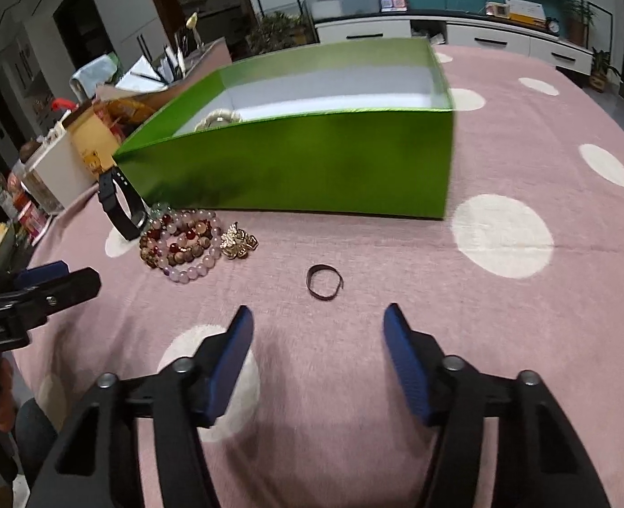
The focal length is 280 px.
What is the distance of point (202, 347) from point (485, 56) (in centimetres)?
58.7

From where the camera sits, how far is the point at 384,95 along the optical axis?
0.909ft

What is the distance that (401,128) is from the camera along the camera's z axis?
11.8 cm

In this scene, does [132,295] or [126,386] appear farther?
[132,295]

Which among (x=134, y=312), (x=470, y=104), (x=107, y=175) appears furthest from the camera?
(x=470, y=104)

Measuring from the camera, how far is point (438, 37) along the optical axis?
123.4 cm

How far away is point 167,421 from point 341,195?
0.486 ft

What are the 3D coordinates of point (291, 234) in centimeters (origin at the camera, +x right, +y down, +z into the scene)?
(-1.4, -1.3, 18.4)

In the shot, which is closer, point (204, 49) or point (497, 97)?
point (497, 97)

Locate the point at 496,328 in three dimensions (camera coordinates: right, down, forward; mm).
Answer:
(91, 38, 113)

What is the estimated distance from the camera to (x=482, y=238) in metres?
0.145

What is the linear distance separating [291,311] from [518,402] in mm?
119

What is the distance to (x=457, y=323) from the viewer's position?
12.2 centimetres

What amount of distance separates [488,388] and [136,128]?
2.057 ft

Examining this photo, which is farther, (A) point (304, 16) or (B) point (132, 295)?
(A) point (304, 16)

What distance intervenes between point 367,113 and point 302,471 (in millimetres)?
168

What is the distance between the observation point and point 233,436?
0.113 m

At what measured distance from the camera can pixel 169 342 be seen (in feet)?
0.508

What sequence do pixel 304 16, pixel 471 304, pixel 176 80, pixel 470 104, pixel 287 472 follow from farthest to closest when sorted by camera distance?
1. pixel 304 16
2. pixel 176 80
3. pixel 470 104
4. pixel 471 304
5. pixel 287 472

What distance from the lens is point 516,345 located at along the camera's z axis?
0.104 m

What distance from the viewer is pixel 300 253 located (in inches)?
6.77

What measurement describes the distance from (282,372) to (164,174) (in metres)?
0.176

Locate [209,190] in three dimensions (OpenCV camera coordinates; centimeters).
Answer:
(-7.9, -4.8, 19.9)
